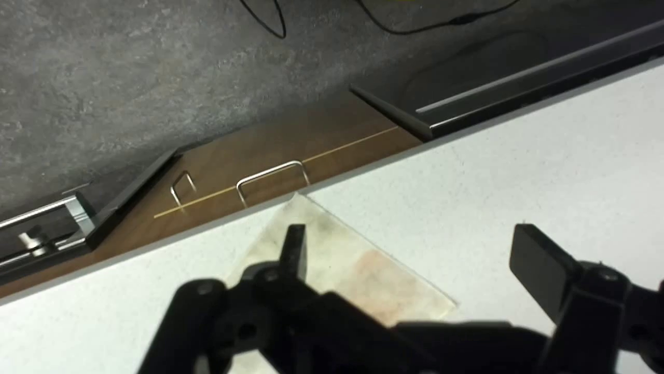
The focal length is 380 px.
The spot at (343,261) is 0.0 cm above the work surface.
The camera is 42.9 cm above the work surface.
